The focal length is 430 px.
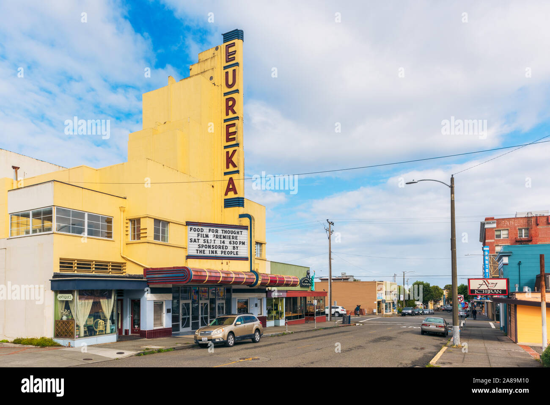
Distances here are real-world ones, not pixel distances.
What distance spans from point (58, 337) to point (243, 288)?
53.2 ft

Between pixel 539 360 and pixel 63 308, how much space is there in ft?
74.4

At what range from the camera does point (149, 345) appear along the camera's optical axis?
22.6m

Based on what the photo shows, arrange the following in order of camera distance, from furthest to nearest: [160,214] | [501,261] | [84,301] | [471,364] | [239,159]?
[501,261] → [239,159] → [160,214] → [84,301] → [471,364]

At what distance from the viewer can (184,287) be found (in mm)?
29750

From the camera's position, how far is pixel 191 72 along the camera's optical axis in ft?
123

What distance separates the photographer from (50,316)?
22.2 m

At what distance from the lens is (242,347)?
2295 cm

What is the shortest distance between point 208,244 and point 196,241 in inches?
43.3

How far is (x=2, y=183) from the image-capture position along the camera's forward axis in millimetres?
26141

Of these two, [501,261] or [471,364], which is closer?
[471,364]

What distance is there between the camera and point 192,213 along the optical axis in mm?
31641

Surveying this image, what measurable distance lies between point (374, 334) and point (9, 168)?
31776mm

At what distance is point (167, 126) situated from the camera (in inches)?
1358

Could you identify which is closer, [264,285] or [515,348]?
[515,348]

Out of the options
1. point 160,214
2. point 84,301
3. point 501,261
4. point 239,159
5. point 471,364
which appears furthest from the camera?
point 501,261

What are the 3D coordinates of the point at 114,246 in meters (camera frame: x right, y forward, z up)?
(-10.05, 27.16, -2.73)

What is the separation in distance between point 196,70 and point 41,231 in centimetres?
1940

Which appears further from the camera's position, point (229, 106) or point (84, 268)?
point (229, 106)

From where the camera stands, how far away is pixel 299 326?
42312 millimetres

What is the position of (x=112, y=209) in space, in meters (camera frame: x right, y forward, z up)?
(-10.25, 27.33, -0.45)

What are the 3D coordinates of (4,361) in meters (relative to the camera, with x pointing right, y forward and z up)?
(-10.57, 16.92, -6.21)
